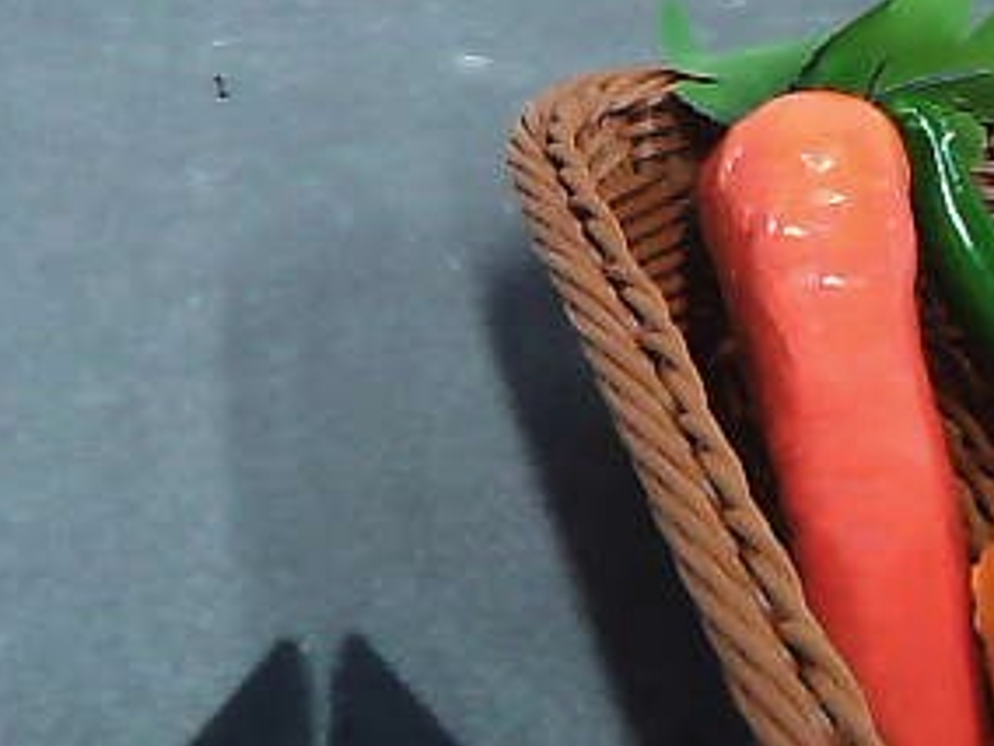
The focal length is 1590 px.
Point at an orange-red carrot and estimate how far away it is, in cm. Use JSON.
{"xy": [806, 183], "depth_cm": 29.4}
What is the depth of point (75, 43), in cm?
50.4
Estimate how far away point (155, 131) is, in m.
0.46
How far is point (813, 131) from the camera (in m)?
0.30
